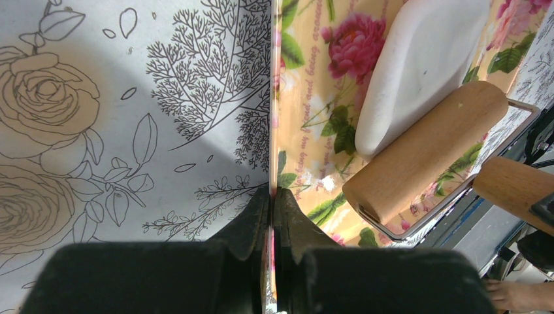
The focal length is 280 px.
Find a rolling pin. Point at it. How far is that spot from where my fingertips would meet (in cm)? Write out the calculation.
Where the fingertips would meet: at (274, 195), depth ≈ 14.9 cm
Rolling pin: at (381, 190), depth ≈ 14.8 cm
Ahead = object depth − fingertip depth = 14.8 − 14.9 = -0.1 cm
Right of the fingertips ≈ 5.7 cm
Down from the fingertips ≈ -0.3 cm
Distance = √(ahead² + right² + down²) = √((-0.1)² + 5.7² + (-0.3)²) = 5.7 cm
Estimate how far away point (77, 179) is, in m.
0.099
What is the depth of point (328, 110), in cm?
14.2
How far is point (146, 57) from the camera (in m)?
0.092
